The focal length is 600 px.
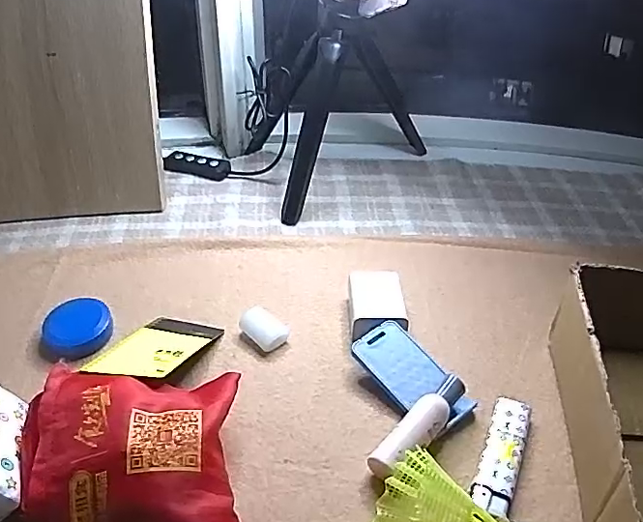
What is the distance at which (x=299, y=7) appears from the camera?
0.535 m

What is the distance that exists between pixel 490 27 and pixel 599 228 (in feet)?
0.810

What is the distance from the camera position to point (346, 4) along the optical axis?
465 mm

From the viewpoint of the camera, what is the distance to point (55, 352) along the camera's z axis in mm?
373

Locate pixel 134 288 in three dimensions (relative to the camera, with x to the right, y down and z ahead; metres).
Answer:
(-0.138, 0.018, 0.427)

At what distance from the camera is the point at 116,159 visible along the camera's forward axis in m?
0.495

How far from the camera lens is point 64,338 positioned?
36.8cm

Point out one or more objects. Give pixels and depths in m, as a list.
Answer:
- red bag [136,461]: 0.256 m
- yellow shuttlecock [436,519]: 0.251 m

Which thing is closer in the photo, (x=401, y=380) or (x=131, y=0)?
(x=401, y=380)

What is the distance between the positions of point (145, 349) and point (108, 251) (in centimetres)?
13.9

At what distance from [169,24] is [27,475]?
1.533 ft

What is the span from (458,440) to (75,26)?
426 millimetres

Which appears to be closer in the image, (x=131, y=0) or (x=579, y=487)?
(x=579, y=487)

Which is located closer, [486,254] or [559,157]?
[486,254]

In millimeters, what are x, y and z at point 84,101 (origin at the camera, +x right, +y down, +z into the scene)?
(-197, -142, 470)

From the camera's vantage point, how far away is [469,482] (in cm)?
30.0

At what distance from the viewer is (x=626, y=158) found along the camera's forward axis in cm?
63.9

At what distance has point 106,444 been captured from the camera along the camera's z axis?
263 millimetres
